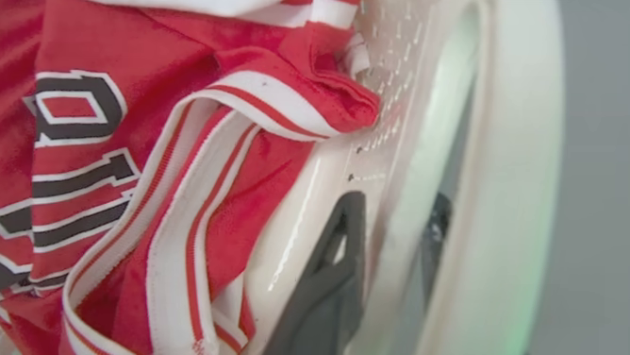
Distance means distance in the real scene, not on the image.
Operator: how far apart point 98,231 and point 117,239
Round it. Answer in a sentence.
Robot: I'd say 1 centimeter.
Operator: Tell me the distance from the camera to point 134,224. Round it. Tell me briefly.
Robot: Roughly 21 centimeters.
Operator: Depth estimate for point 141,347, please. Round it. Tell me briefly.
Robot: Approximately 20 centimeters.
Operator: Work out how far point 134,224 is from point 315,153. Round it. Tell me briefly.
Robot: Estimated: 8 centimeters.
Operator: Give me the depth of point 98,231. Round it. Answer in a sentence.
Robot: It's 21 centimeters away.
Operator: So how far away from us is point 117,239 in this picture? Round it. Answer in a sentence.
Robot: The depth is 21 centimeters.
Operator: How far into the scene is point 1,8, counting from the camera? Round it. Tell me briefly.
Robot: Looks like 21 centimeters.
